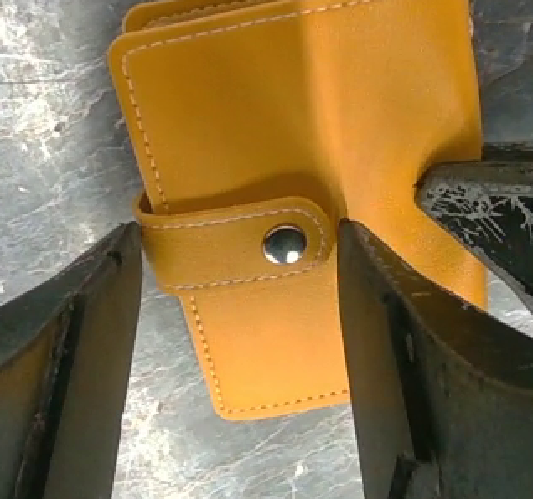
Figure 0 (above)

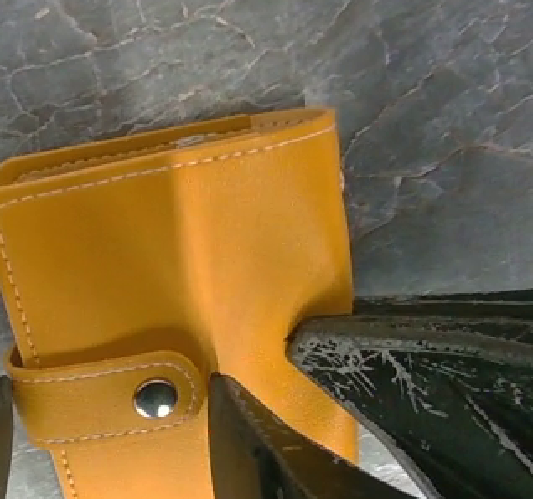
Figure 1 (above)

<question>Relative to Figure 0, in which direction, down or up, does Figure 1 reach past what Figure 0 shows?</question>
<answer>up</answer>
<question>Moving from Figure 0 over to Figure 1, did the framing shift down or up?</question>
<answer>up</answer>
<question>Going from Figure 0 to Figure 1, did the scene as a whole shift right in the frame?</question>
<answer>no</answer>
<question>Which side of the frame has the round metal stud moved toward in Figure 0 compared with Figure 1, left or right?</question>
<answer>right</answer>
